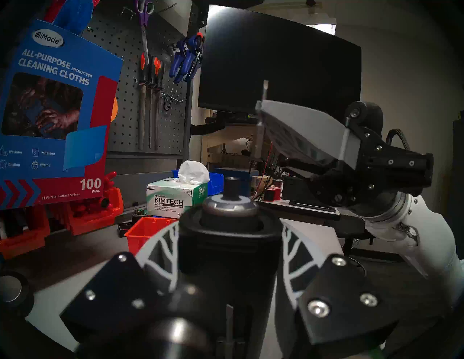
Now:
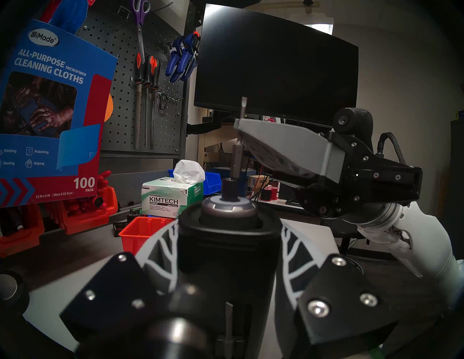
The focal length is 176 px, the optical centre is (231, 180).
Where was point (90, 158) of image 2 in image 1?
[97, 159]
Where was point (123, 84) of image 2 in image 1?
[127, 86]
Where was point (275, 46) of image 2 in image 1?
[279, 47]
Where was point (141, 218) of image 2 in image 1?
[146, 219]
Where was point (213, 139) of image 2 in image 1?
[216, 140]
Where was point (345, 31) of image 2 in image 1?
[347, 32]
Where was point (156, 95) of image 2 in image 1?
[160, 96]
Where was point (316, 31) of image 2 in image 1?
[319, 31]
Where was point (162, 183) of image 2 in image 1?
[167, 184]
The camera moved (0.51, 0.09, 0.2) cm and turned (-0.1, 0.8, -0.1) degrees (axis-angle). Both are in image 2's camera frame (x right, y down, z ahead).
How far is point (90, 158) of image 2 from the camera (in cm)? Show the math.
Same point in image 1: (97, 159)
Lens distortion: too large to triangulate
Depth by eye ≈ 25.2 cm
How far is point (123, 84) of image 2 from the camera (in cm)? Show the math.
Same point in image 1: (127, 86)
Lens distortion: too large to triangulate
Depth by eye ≈ 46.9 cm
